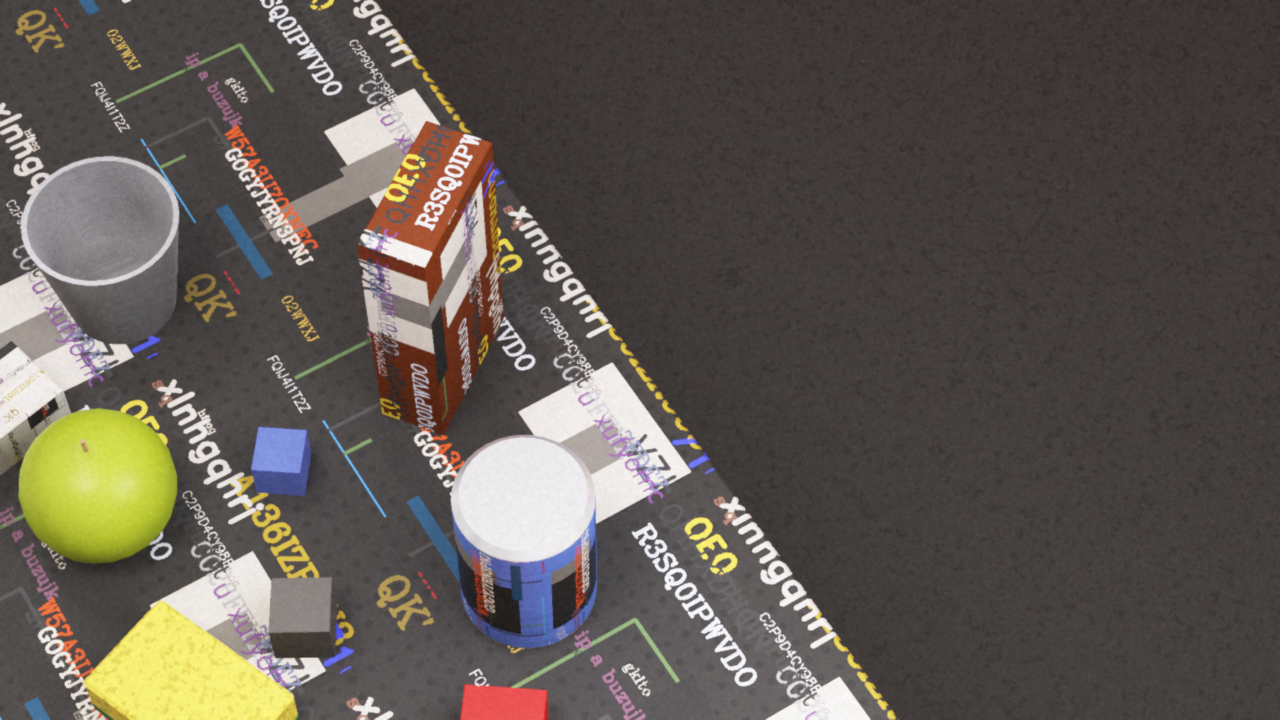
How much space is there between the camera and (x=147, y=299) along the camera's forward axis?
1463 millimetres

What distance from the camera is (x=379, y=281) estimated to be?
1.35m

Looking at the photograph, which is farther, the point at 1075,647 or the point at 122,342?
the point at 1075,647

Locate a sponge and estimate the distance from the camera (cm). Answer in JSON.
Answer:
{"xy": [182, 676], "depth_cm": 135.8}

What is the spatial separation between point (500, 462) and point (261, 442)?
6.74 inches

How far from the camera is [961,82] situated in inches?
104.03

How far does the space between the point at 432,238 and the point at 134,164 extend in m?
0.23

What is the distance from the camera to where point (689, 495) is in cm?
145.3

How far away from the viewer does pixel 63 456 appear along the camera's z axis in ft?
4.51

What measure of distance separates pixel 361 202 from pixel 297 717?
1.104ft

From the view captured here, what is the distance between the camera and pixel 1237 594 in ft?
7.68

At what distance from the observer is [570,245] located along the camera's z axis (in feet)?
8.31

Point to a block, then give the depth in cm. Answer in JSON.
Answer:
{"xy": [281, 461], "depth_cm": 143.2}

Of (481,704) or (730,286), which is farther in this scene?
(730,286)

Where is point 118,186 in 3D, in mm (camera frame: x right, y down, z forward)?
(-298, -99, 1484)

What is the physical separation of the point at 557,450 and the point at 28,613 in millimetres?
312

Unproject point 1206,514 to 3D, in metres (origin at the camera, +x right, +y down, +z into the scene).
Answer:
(0.520, 0.142, 2.384)

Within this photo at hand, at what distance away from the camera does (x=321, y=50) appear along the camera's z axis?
1.62 meters

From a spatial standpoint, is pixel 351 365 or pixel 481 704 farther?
pixel 351 365
